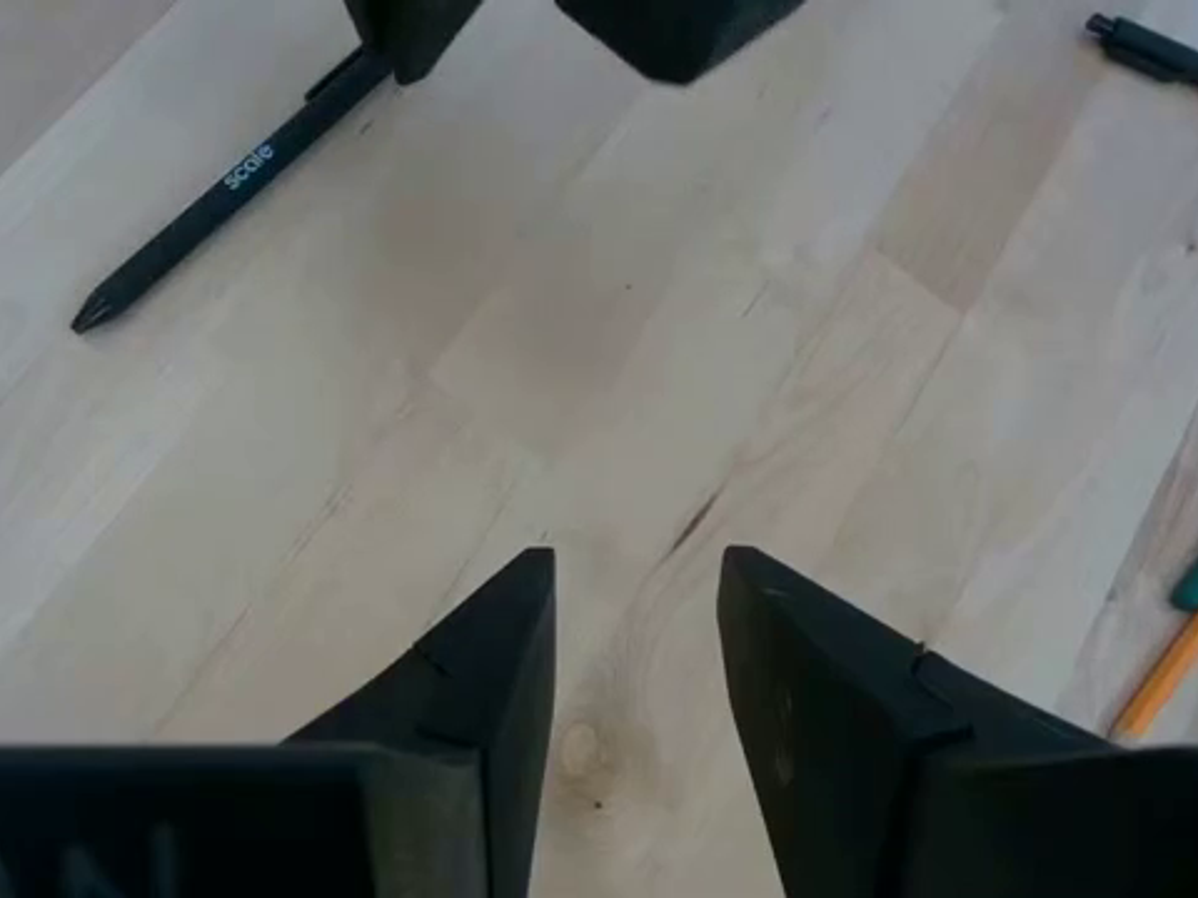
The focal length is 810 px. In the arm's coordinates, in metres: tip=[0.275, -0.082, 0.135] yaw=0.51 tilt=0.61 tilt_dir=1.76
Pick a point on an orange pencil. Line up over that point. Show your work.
Orange pencil: at (1194, 637)
Where the gripper would land: (497, 623)
Error right in the picture ≈ 0.246 m
Error up in the picture ≈ -0.006 m
Picture right, in the arm's axes = (cos(yaw), sin(yaw)) = (cos(0.51), sin(0.51)) = (0.873, 0.488)
Picture up, in the arm's axes = (-sin(yaw), cos(yaw)) = (-0.488, 0.873)
Move = error right · picture right + error up · picture up = 0.246 · (0.873, 0.488) + (-0.006) · (-0.488, 0.873) = (0.218, 0.115) m
Target = tip + move = (0.275, -0.082) + (0.218, 0.115) = (0.493, 0.033) m
Length of the move = √(0.218² + 0.115²) = 0.246 m
Lined up already (within 0.02 m)? 0.246 ≥ 0.02, so no
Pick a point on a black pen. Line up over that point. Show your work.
Black pen: at (1139, 48)
Where the gripper would land: (497, 623)
Error right in the picture ≈ 0.253 m
Error up in the picture ≈ 0.225 m
Picture right, in the arm's axes = (cos(yaw), sin(yaw)) = (cos(0.51), sin(0.51)) = (0.873, 0.488)
Picture up, in the arm's axes = (-sin(yaw), cos(yaw)) = (-0.488, 0.873)
Move = error right · picture right + error up · picture up = 0.253 · (0.873, 0.488) + 0.225 · (-0.488, 0.873) = (0.111, 0.320) m
Target = tip + move = (0.275, -0.082) + (0.111, 0.320) = (0.386, 0.238) m
Length of the move = √(0.111² + 0.320²) = 0.339 m
Lined up already (within 0.02 m)? 0.339 ≥ 0.02, so no
